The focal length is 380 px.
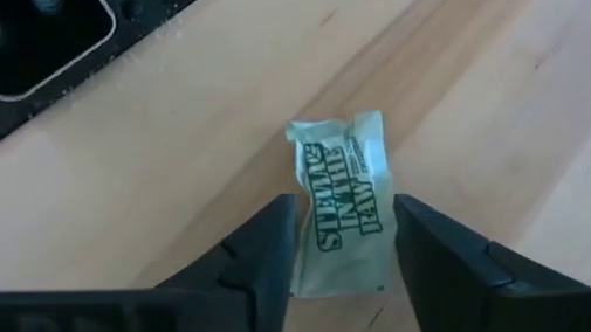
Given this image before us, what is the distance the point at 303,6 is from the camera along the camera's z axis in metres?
0.146

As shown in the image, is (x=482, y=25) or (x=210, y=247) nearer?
(x=210, y=247)

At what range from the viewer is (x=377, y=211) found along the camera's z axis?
105mm

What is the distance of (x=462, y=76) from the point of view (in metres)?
0.130

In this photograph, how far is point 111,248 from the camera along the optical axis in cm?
11.3

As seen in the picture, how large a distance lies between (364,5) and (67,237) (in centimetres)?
12.9

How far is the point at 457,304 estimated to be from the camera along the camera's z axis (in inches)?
2.88

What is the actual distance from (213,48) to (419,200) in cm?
9.0

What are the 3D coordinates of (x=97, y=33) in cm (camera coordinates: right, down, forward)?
(-6.4, -4.3, 12.5)

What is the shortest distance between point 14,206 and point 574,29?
20.1cm

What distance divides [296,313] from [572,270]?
0.078 meters

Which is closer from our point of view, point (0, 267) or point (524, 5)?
point (0, 267)

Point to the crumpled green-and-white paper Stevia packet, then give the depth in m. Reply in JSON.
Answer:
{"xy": [342, 218], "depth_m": 0.105}

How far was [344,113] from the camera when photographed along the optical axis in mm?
126

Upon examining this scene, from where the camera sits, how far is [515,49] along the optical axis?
0.437ft

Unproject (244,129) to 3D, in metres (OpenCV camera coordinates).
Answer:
(-0.017, -0.012, 0.126)

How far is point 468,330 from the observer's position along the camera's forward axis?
0.229ft

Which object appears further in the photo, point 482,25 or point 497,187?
point 482,25
